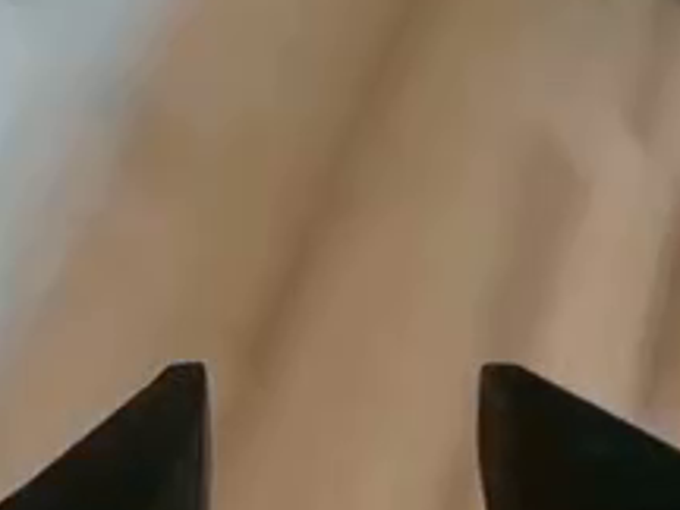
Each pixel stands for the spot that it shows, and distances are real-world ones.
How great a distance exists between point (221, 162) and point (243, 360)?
5.8 centimetres

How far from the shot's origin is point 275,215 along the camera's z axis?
304 millimetres

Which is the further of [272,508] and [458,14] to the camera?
[458,14]

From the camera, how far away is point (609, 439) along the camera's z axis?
0.087 meters

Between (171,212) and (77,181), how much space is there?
1.14 inches

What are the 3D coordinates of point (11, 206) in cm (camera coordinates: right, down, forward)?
(-8.5, -1.3, 25.8)

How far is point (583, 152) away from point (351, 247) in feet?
0.373

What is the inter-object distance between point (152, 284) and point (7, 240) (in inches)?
1.66

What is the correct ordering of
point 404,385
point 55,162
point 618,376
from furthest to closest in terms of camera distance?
point 618,376 → point 404,385 → point 55,162

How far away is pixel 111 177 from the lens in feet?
0.906

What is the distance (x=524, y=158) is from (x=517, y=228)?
0.085 ft

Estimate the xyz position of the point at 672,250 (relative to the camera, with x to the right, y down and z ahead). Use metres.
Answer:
(0.126, -0.002, 0.401)

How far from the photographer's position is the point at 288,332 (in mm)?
301

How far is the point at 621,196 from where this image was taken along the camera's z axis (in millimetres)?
391

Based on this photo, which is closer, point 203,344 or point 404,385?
point 203,344

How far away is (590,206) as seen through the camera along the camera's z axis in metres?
0.380

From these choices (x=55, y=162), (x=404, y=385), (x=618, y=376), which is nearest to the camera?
(x=55, y=162)

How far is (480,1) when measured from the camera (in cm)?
36.7

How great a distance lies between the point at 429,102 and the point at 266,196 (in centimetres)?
7.5

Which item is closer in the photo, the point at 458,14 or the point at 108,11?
the point at 108,11

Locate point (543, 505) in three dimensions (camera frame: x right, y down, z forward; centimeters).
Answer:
(1.7, 2.1, 8.9)

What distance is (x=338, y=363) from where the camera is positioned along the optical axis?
309mm

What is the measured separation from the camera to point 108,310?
270 mm
